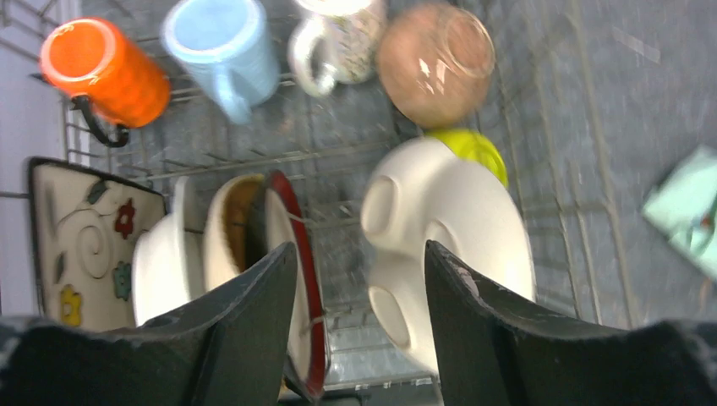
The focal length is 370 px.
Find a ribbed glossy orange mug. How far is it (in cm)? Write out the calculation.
Location: (95, 65)
Edge pixels: (73, 101), (137, 46)
Size in the image = √((137 − 73)² + (101 − 46)²) = 84 px
Real size ≈ 8.2 cm
Depth = focal length × real size / size in the image = 370 × 8.2 / 84 = 36.1 cm
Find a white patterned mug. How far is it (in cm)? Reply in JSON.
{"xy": [339, 30], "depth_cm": 33.7}
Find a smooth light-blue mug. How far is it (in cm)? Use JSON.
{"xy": [215, 30], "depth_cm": 35.9}
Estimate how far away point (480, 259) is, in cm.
24.1
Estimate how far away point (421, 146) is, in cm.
31.5
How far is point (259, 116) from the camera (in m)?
0.475
